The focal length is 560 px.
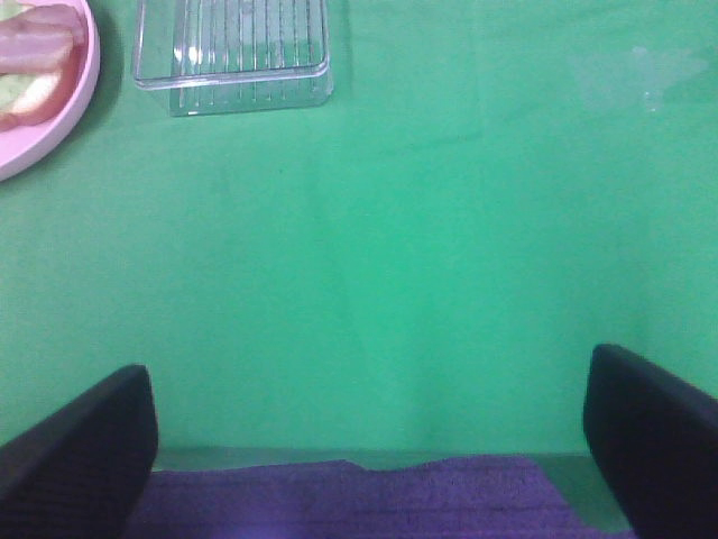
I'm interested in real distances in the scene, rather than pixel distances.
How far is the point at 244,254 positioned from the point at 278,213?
0.118 feet

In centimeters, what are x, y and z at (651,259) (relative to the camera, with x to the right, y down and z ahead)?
(18.4, 0.7, 35.7)

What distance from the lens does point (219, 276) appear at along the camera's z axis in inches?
14.55

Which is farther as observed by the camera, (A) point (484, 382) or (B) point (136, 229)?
(B) point (136, 229)

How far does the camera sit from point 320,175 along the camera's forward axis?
0.389m

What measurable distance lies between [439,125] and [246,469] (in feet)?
0.843

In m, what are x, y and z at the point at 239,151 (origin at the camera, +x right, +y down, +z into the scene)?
(-0.085, -0.070, 0.398)

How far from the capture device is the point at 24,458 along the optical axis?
0.082 m

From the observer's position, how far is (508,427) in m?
0.329

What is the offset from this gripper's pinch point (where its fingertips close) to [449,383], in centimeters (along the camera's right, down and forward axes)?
(5.4, 5.0, 21.9)

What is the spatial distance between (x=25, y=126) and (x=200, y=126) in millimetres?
125

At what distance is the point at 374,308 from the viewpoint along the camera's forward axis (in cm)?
35.7

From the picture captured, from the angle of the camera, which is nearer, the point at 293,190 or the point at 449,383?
the point at 449,383

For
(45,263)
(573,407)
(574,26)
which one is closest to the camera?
(573,407)

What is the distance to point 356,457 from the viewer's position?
0.328m

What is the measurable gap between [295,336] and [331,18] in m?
0.243

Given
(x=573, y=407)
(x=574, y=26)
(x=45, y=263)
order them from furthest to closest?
(x=574, y=26), (x=45, y=263), (x=573, y=407)

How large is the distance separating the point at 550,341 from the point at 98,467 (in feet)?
0.969

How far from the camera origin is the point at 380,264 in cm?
36.6

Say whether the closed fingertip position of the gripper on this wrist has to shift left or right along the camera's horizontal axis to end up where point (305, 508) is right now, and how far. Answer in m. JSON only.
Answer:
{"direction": "left", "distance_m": 0.030}

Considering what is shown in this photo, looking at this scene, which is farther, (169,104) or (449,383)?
(169,104)

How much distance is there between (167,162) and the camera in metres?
0.398

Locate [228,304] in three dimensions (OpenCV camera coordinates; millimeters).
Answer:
(-84, 36, 363)

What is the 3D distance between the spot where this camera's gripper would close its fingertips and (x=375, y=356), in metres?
0.229

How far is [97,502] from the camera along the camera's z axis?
0.096 metres

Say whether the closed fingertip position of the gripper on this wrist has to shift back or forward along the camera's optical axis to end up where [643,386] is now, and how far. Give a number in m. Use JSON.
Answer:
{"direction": "back", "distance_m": 0.022}

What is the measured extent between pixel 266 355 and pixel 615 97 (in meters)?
0.296
